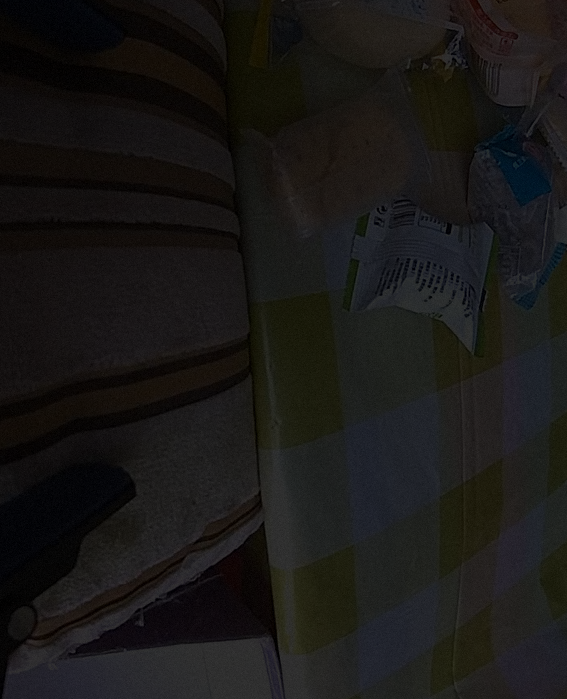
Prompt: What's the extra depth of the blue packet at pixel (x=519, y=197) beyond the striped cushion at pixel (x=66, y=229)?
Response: Looks like 0.098 m.

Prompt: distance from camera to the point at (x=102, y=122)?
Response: About 0.104 m from the camera.

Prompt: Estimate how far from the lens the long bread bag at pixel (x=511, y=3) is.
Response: The camera is 0.144 m from the long bread bag at pixel (x=511, y=3).

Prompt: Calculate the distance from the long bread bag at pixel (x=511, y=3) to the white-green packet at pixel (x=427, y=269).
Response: They're about 0.113 m apart.

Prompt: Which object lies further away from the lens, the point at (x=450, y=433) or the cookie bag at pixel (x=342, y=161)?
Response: Farther: the point at (x=450, y=433)

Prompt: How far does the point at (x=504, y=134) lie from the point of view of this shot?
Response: Estimated at 0.195 m.

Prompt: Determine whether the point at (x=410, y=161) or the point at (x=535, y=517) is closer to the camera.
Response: It's the point at (x=410, y=161).

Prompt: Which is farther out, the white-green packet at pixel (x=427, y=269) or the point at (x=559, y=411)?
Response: It's the point at (x=559, y=411).

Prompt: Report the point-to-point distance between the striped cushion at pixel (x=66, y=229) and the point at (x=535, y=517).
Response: I get 0.330 m.

